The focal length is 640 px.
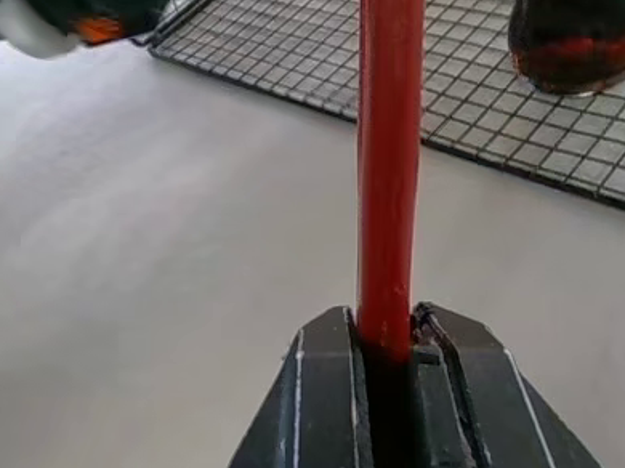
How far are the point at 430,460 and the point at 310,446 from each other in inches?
0.49

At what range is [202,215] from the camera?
29.0 centimetres

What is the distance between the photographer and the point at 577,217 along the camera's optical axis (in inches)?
8.97

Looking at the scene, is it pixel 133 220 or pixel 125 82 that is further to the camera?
pixel 125 82

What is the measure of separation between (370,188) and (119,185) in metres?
0.269

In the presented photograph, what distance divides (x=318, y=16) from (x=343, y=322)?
0.304 metres

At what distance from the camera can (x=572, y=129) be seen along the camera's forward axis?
10.01 inches

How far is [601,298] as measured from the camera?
20.4cm

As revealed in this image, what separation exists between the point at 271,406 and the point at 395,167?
3.2 centimetres

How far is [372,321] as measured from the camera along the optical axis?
8.0 centimetres

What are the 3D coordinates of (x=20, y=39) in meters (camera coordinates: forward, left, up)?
(0.212, 0.097, 0.064)

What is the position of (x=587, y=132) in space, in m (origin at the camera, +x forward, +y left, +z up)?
(0.251, -0.109, 0.040)

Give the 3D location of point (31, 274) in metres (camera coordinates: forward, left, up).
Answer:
(0.302, 0.135, -0.020)

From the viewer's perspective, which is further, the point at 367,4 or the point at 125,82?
the point at 125,82

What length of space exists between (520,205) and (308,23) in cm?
18.1

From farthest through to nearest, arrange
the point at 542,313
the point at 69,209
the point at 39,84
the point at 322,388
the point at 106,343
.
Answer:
the point at 39,84 → the point at 69,209 → the point at 106,343 → the point at 542,313 → the point at 322,388

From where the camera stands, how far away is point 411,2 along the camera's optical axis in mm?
74

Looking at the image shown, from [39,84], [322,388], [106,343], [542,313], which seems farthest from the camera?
[39,84]

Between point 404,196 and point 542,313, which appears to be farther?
point 542,313

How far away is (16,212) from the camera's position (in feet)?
1.107

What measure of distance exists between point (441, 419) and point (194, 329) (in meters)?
0.191

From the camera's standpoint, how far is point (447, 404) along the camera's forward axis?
0.230 feet

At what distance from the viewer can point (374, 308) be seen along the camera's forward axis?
0.079 metres
